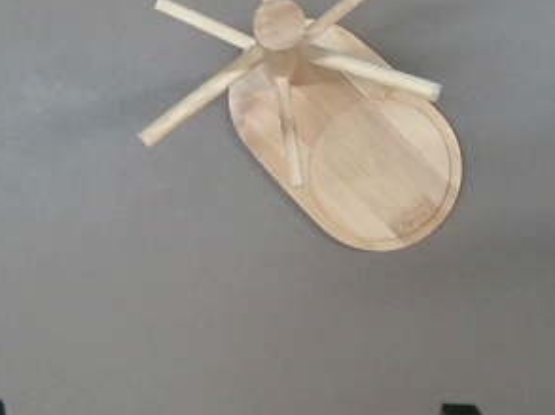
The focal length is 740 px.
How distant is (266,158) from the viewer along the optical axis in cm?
61.6

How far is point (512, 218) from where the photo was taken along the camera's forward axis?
0.632m

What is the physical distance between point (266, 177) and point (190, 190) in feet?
0.216

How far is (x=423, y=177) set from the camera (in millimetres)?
618

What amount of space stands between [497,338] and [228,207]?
25.9cm

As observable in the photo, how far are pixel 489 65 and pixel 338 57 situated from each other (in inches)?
11.24

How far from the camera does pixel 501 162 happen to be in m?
0.627

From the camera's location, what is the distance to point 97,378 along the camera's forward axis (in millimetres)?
645

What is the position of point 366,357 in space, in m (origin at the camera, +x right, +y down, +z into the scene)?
(0.077, 0.129, 0.644)

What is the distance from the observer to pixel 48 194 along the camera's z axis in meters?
0.629

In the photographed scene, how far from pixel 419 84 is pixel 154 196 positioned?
0.320 meters

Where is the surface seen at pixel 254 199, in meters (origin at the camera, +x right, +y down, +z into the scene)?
(-0.020, -0.007, 0.630)

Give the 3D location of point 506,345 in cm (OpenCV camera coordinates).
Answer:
(19.8, 11.9, 64.4)

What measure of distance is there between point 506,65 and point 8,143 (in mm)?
430

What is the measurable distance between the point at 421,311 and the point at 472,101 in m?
0.185

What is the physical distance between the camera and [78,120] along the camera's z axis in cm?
62.2

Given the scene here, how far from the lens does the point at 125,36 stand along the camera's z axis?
615 millimetres

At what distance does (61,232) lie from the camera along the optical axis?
0.632m
